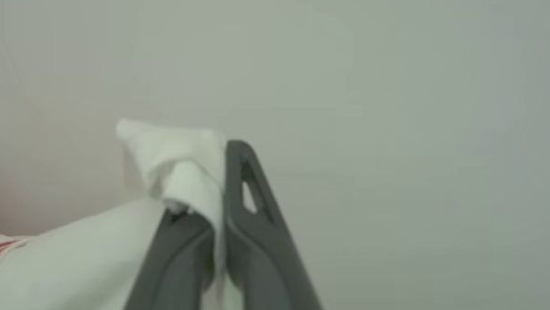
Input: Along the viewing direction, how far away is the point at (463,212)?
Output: 29.3cm
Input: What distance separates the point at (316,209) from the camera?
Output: 29.7cm
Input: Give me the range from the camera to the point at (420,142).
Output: 27.9cm
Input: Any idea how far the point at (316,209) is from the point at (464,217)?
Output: 8.9cm
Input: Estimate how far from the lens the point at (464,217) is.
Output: 29.4cm
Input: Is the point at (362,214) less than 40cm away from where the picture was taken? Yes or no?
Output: Yes
